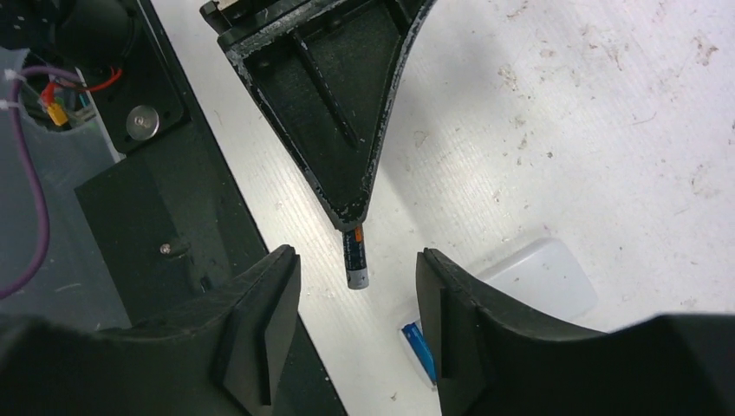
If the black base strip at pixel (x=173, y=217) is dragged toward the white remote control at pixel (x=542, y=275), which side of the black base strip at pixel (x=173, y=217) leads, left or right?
Right
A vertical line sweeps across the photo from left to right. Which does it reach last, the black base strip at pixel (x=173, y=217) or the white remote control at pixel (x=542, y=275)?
The white remote control
